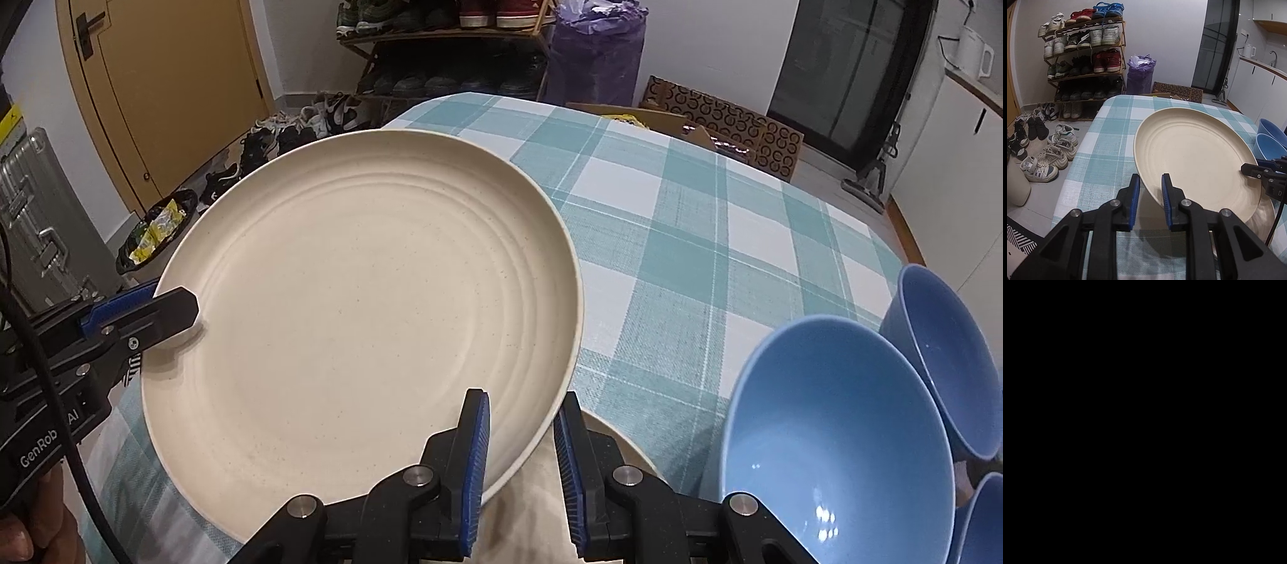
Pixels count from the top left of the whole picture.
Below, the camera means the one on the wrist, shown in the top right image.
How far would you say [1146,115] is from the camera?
1.338 ft

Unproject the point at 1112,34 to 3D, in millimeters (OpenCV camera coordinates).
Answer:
(-230, -691, 636)

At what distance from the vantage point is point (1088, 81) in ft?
3.27

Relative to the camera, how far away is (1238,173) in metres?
0.16

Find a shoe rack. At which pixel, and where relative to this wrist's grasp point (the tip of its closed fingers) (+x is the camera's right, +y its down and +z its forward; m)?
(1085, 62), offset (-0.480, -0.634, 0.684)

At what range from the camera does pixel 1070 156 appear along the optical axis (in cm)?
73.6

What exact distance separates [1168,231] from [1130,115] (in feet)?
1.07

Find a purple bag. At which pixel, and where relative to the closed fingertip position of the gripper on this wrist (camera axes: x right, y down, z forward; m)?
(1140,73), offset (-0.049, -0.472, 0.652)

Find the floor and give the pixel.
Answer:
[1071, 173]

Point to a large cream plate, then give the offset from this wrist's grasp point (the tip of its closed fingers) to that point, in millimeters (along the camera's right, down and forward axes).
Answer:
(1195,157), offset (63, -14, 43)

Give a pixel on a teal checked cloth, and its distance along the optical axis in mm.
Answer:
(1113, 137), 313 mm

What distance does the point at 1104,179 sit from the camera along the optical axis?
22.5 cm

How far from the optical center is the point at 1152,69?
33.26 inches

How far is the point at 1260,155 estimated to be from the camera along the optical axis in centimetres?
19.5

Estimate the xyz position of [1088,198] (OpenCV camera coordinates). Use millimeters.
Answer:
(-100, 97, 190)

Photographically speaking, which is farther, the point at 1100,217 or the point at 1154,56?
the point at 1154,56

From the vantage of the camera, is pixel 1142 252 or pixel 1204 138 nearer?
pixel 1142 252

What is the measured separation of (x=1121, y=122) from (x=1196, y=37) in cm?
108.6

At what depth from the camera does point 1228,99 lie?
178.8 centimetres

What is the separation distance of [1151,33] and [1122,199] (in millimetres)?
1188

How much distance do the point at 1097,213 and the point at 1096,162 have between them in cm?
20.0

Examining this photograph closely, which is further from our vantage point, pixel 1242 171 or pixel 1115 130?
pixel 1115 130
